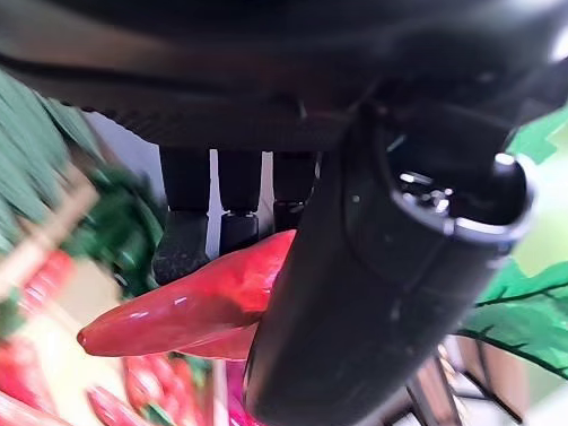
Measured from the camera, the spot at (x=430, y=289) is 6.0 cm away.
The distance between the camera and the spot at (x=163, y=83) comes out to 5.3 cm.
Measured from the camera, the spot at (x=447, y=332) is 6.7 cm away.
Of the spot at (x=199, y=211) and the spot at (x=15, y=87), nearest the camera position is the spot at (x=199, y=211).
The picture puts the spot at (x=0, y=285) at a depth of 31.8 cm.
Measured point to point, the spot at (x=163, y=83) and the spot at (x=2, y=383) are 32.9 cm apart.
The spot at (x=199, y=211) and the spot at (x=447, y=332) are 9.9 cm apart.
